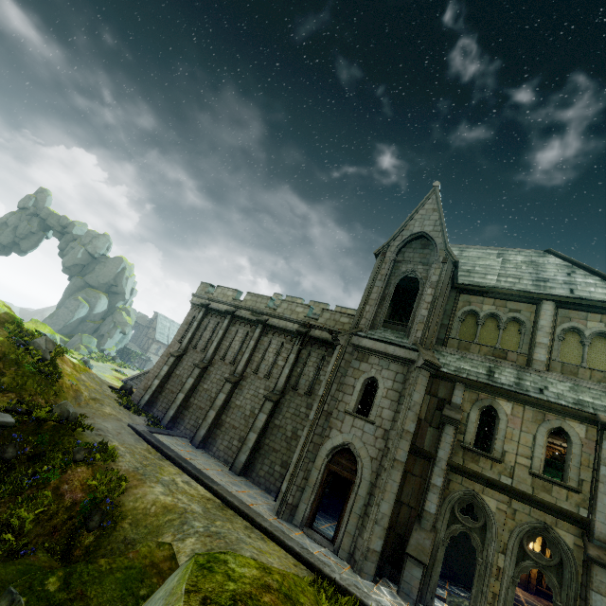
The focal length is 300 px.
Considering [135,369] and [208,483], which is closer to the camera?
[208,483]

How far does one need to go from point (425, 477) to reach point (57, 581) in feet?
39.8

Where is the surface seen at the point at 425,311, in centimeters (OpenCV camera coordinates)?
(603, 44, 1489)

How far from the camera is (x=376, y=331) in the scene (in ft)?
52.2

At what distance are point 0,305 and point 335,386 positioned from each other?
18813 millimetres

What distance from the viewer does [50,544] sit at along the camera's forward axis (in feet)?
28.0

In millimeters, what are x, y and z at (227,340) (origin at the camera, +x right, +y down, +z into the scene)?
(-5586, 2775, 22484)

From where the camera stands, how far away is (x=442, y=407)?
13.5 metres

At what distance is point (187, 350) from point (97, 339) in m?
44.5

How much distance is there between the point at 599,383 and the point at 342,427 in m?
11.1

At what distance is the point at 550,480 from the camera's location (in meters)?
10.9

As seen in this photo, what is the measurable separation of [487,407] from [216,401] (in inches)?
591

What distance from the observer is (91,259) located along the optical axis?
60.0 meters

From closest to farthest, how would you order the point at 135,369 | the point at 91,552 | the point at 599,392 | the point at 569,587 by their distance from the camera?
1. the point at 91,552
2. the point at 569,587
3. the point at 599,392
4. the point at 135,369

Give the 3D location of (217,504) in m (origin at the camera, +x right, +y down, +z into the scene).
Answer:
(-3.40, 7.98, 12.02)

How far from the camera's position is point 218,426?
62.4 feet

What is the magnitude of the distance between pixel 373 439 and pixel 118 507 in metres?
9.68

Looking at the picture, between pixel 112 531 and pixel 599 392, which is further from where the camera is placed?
pixel 599 392

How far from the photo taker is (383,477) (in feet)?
39.8

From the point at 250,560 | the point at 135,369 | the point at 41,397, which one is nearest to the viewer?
the point at 250,560

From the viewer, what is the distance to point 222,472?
1561 centimetres

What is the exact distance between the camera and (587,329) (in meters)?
13.9

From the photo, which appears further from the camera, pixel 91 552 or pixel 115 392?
pixel 115 392
